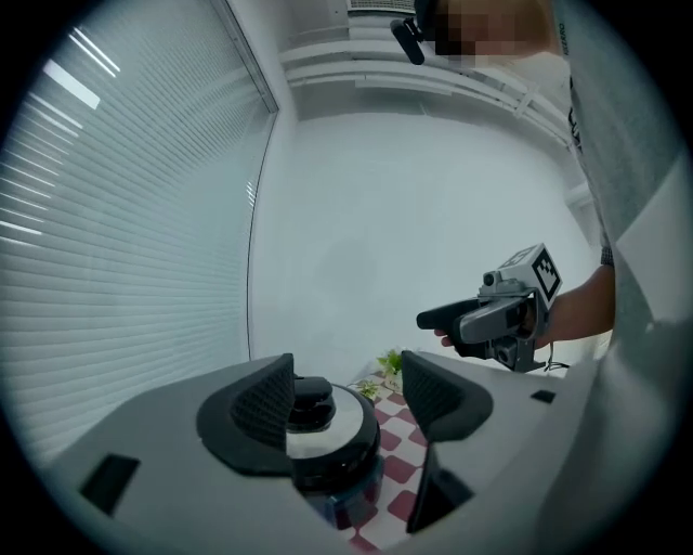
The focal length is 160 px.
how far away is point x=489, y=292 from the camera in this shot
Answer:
188 mm
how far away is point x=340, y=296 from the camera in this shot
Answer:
861 mm
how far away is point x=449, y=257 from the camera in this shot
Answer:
837 mm
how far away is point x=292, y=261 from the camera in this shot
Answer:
902 mm
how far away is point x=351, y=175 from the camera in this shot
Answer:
937 mm
